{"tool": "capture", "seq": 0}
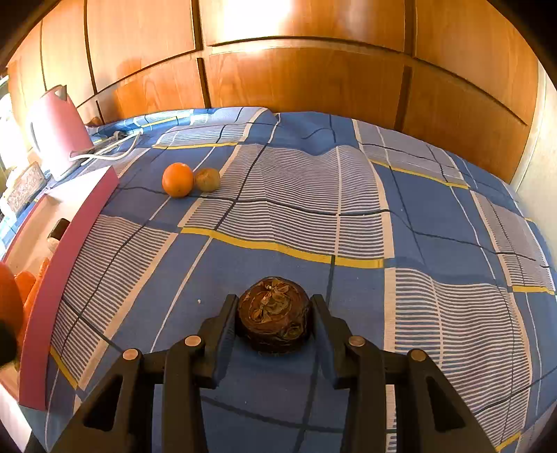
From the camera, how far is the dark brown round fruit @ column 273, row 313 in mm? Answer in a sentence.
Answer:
The depth of the dark brown round fruit @ column 273, row 313 is 103 millimetres.
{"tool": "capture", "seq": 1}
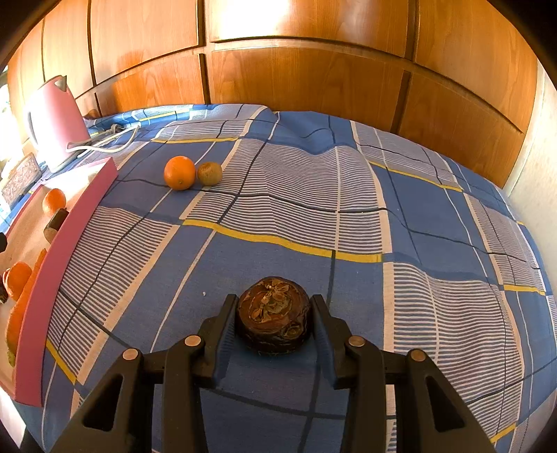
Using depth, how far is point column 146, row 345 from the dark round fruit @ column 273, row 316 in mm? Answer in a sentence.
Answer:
Measured in 3D, the distance from point column 146, row 345 to the dark round fruit @ column 273, row 316 is 79 millimetres.
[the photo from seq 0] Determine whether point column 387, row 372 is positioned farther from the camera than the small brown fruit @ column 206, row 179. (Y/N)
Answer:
N
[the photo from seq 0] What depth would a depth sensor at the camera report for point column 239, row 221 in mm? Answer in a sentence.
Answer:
Point column 239, row 221 appears at a camera distance of 176 millimetres.
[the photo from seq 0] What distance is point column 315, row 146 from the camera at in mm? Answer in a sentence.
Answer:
Point column 315, row 146 has a depth from the camera of 255 millimetres.
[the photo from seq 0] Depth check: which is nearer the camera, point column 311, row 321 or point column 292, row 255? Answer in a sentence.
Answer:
Point column 311, row 321 and point column 292, row 255 differ in depth, and the closer of them is point column 311, row 321.
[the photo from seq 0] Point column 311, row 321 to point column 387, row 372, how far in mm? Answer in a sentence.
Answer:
Between point column 311, row 321 and point column 387, row 372, the distance is 50 millimetres.
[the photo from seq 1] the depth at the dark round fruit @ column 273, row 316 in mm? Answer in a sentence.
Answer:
Seen from the camera, the dark round fruit @ column 273, row 316 lies at a depth of 102 millimetres.
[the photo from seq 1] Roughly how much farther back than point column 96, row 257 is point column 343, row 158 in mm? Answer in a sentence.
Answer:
From the camera, point column 343, row 158 is more distant than point column 96, row 257 by 85 millimetres.
